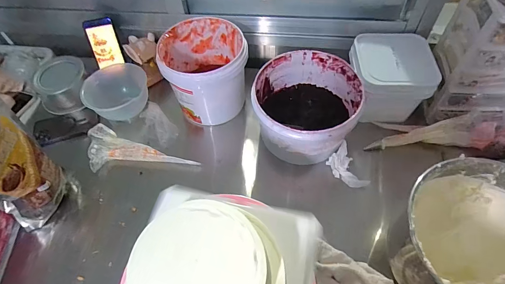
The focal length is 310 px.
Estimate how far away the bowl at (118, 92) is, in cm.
79.6
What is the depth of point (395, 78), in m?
0.664
